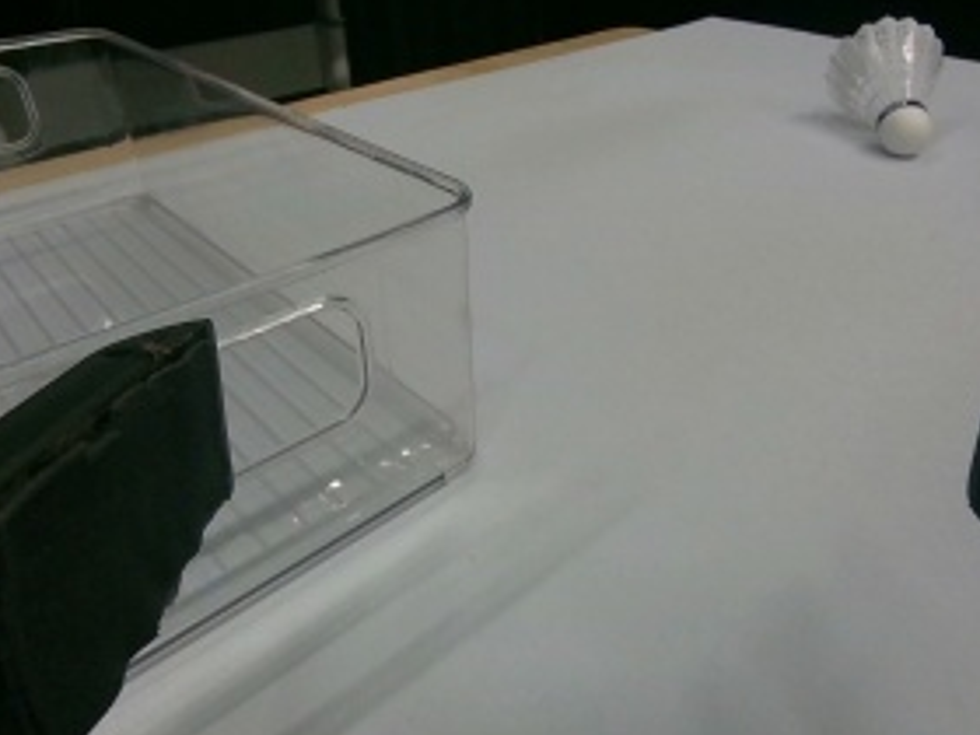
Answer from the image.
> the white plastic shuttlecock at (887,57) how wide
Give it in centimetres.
roughly 6.0 cm
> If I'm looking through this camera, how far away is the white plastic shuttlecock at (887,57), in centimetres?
roughly 41.7 cm
